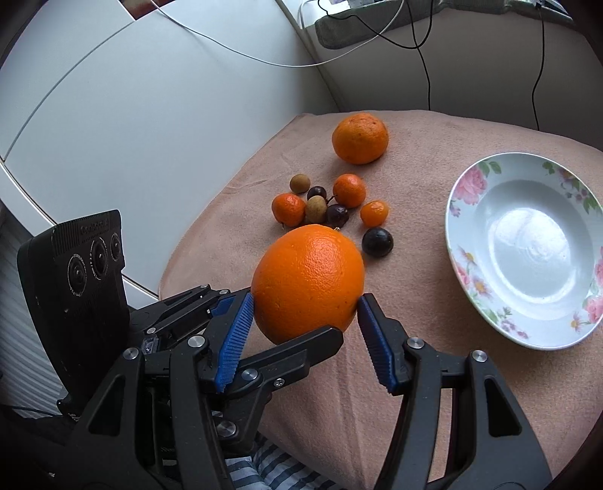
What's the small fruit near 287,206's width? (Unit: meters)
about 0.039m
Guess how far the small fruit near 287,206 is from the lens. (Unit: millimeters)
about 251mm
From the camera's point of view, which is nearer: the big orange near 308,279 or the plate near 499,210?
the big orange
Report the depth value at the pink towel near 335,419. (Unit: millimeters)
about 128mm
